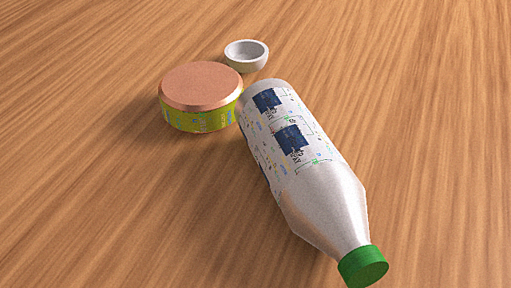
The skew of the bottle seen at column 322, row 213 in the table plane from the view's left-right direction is 70°.
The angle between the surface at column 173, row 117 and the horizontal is 90°.
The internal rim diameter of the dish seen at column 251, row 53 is 43 millimeters.
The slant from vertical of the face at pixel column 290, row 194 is 31°.
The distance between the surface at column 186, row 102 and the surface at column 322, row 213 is 181 millimeters.
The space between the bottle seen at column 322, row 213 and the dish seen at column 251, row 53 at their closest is 98 millimeters.
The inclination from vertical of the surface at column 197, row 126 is 0°.
